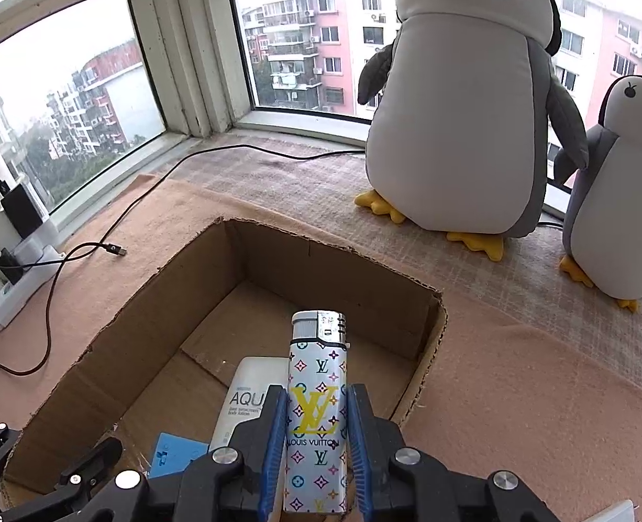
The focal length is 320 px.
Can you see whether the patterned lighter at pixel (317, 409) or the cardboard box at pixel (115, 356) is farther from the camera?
cardboard box
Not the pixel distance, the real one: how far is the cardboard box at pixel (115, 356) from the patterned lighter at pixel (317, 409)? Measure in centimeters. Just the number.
15
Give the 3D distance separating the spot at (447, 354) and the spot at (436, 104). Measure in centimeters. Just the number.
19
